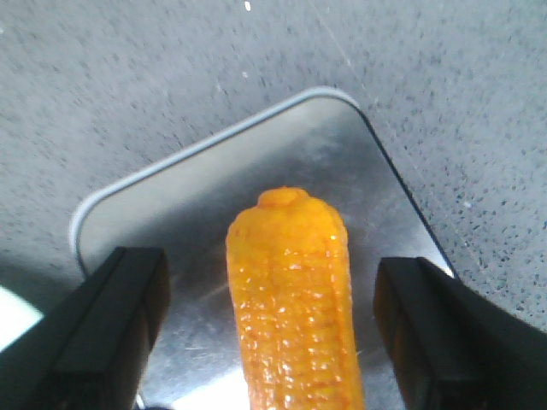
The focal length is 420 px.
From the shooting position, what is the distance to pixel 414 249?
17.3cm

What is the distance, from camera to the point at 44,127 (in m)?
0.219

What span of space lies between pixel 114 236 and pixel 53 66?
0.366 feet

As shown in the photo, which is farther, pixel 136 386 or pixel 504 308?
pixel 504 308

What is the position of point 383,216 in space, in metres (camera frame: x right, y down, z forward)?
(0.046, 0.013, 0.176)

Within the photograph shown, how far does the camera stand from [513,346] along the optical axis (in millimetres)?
69

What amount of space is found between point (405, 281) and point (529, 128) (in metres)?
0.170

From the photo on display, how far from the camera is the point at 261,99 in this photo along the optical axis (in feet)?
0.741

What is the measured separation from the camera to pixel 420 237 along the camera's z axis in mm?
174

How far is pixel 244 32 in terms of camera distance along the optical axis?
0.233m

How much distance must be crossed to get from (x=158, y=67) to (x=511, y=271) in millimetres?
208

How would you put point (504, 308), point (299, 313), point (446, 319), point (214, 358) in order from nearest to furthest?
point (446, 319), point (299, 313), point (214, 358), point (504, 308)

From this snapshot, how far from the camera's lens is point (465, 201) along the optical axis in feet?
0.699

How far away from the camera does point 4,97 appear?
222 mm

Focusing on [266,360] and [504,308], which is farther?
[504,308]

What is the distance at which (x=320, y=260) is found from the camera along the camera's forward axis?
133 millimetres

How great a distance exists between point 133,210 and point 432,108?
0.525 feet

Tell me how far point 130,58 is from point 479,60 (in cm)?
19.0

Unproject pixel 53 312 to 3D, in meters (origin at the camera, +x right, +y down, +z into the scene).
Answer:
(-0.043, 0.025, 0.082)

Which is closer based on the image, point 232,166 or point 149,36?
point 232,166

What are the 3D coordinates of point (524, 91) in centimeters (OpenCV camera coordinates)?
(13.5, -5.1, 22.8)

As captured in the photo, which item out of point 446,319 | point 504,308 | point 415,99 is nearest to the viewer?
point 446,319

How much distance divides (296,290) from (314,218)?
0.079ft
